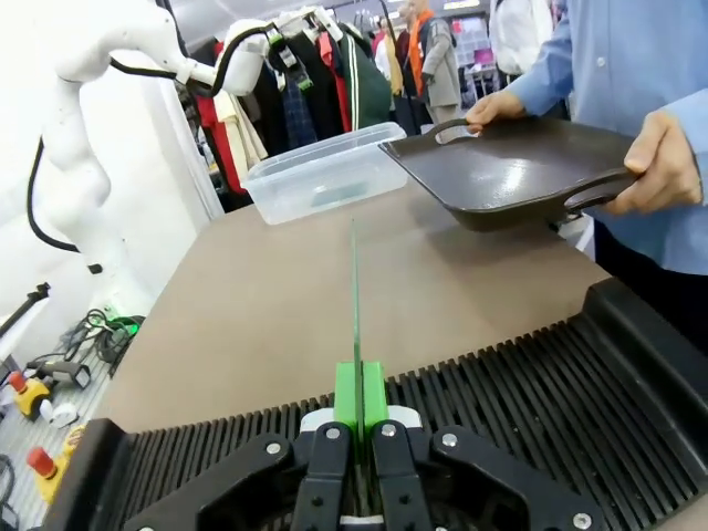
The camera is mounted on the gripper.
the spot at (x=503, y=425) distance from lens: 9.2 inches
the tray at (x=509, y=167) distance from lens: 17.4 inches
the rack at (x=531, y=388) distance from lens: 10.0 inches
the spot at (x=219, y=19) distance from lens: 171.6 inches
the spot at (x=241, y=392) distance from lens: 13.8 inches
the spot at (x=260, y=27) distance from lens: 25.8 inches
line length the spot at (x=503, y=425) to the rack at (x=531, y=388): 1.5 inches
